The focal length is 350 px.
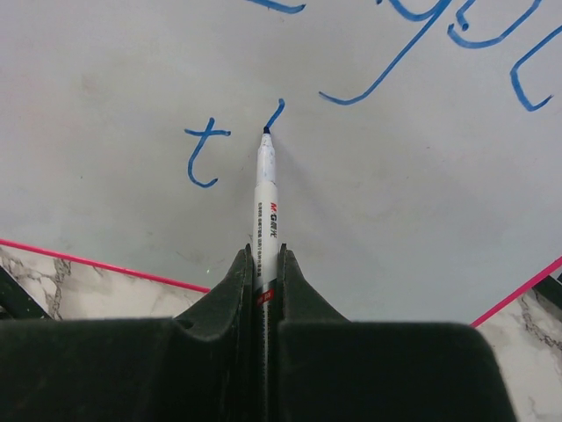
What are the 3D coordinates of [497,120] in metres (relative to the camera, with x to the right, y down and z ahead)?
(0.091, -0.040, 0.146)

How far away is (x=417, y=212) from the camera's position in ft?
0.599

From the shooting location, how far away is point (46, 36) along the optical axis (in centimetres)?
14.1

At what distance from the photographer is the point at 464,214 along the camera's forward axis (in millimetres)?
181

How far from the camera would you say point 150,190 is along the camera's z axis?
0.629 ft

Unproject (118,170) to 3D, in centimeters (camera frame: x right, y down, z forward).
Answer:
(-8.8, -2.3, 18.3)

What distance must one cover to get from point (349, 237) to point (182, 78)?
0.121 meters

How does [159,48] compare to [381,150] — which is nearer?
[159,48]

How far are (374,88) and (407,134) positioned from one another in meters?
0.027

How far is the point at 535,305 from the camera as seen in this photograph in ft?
0.941

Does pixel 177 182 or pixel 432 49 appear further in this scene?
pixel 177 182

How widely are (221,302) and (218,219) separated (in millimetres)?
120

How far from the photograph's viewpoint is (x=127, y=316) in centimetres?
28.4

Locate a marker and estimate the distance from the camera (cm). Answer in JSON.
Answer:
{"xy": [267, 189], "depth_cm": 14.1}

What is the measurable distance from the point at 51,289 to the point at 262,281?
26.5 cm

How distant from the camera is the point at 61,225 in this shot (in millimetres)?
216

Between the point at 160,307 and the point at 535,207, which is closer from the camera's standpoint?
the point at 535,207

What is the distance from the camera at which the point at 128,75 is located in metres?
0.148
